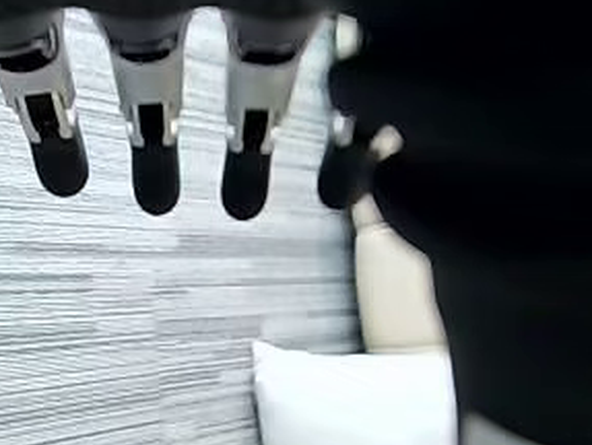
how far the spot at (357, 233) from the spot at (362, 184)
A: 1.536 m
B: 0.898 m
B
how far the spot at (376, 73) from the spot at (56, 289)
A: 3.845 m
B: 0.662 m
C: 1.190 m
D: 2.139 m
B
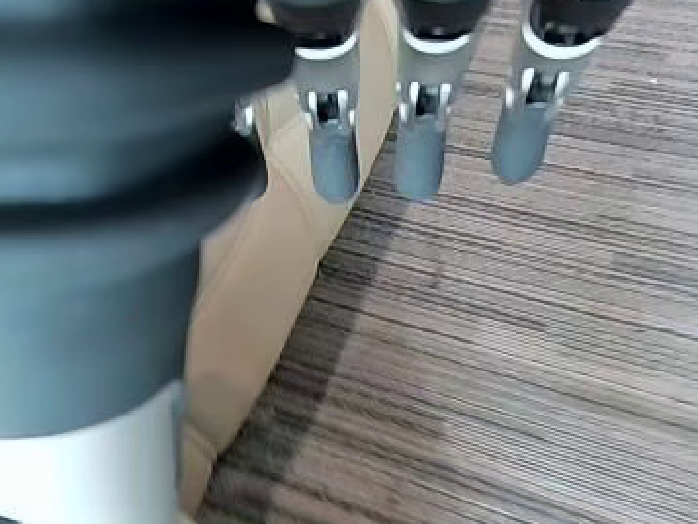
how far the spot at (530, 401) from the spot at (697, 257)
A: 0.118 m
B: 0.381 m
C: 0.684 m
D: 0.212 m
D
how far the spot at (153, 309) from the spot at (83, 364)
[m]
0.010 m
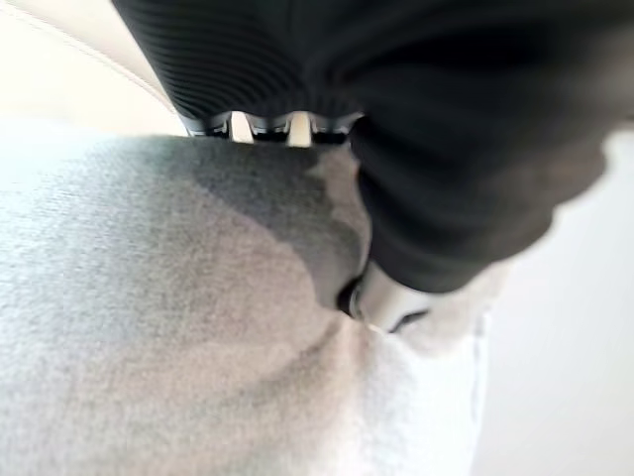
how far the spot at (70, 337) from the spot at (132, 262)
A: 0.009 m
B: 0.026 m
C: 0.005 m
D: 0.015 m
B
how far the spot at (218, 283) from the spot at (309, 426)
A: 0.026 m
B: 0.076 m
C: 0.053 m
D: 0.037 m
C
